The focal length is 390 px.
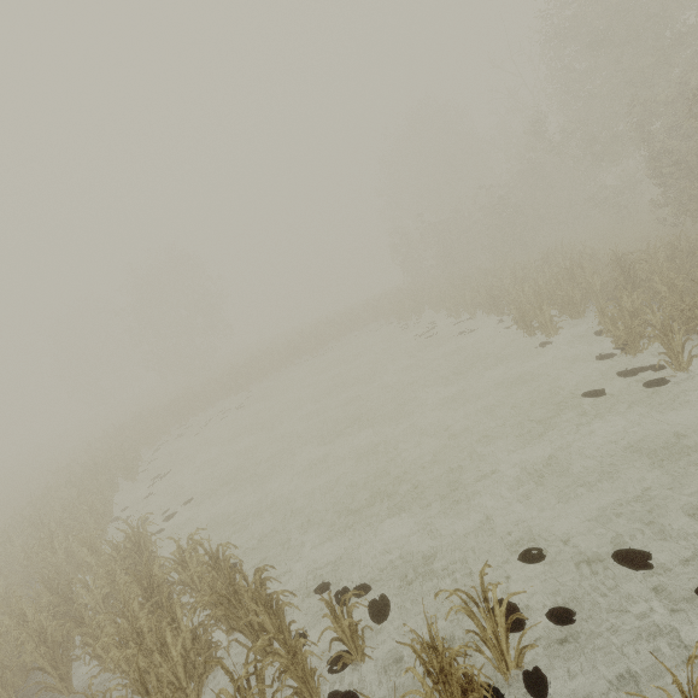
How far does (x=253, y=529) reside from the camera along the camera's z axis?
1108 centimetres

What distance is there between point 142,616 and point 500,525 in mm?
6822

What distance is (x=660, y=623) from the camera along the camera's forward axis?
16.1 feet

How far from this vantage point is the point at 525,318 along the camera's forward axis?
48.1 feet

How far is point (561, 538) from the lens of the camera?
6750 mm

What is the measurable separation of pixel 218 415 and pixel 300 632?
19944 mm

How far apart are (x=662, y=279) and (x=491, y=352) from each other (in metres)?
6.41

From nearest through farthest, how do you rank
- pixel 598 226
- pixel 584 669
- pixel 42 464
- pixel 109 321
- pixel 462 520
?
pixel 584 669, pixel 462 520, pixel 598 226, pixel 42 464, pixel 109 321

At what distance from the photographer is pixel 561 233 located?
29433mm

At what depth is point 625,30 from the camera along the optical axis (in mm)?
16947

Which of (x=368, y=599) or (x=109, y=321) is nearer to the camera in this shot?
(x=368, y=599)

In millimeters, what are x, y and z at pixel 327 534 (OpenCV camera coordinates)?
(-543, 4655, 9523)

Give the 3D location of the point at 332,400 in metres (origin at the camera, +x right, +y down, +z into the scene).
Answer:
(-0.83, 2.58, 18.97)

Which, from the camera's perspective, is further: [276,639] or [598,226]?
[598,226]

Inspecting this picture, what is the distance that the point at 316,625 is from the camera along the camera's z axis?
23.1 feet

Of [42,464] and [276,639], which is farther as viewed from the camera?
[42,464]

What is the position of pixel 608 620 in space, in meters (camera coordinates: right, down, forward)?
(3.56, 3.73, 5.19)

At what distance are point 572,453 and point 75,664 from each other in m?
12.1

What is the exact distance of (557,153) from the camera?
21192 mm

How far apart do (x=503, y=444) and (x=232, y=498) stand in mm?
9378

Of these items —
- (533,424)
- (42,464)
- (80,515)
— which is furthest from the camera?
(42,464)

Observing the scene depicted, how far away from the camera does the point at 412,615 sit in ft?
21.1

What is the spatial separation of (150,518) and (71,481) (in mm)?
4891
